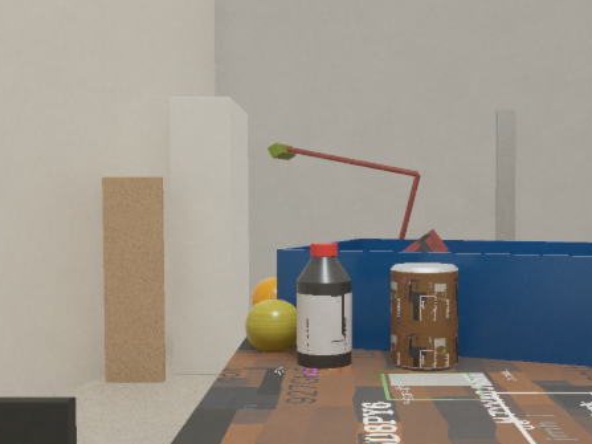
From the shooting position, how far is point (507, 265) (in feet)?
2.666

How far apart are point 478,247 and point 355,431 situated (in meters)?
0.604

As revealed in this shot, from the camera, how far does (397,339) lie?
780 mm

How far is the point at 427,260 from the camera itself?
852 mm

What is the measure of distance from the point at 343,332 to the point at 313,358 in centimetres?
4.4

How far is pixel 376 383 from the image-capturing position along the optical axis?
0.720 m

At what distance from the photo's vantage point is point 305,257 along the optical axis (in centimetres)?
91.9

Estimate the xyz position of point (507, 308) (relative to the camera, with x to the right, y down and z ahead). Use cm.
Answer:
(23.9, 9.7, 81.4)

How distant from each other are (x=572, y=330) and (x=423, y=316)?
172mm

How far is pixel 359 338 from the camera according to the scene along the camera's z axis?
89.1 cm

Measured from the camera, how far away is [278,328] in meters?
0.851

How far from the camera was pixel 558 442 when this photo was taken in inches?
21.06

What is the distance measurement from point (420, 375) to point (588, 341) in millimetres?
194

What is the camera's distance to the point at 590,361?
2.551 feet

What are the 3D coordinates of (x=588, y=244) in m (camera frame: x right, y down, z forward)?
(0.427, 0.033, 1.045)

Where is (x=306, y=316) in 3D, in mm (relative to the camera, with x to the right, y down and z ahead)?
(12, 102, 795)
